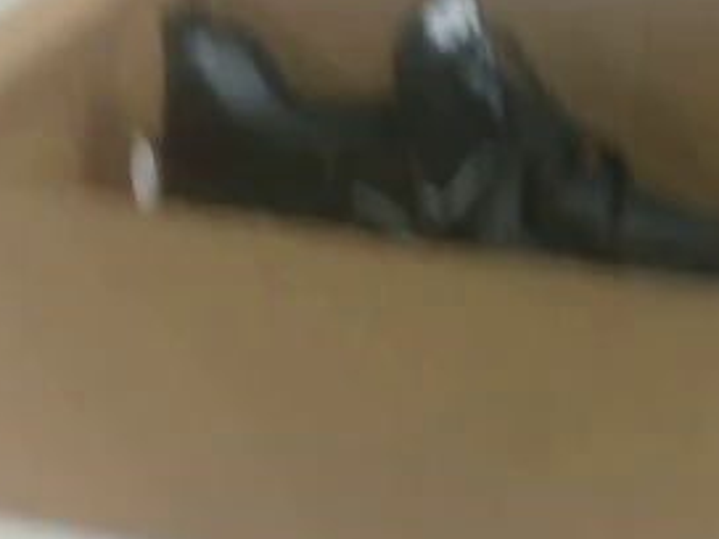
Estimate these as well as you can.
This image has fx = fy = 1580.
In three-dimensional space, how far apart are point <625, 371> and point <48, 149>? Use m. About 0.232m
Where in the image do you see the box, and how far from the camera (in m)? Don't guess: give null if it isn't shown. <411, 426>, 0.419m
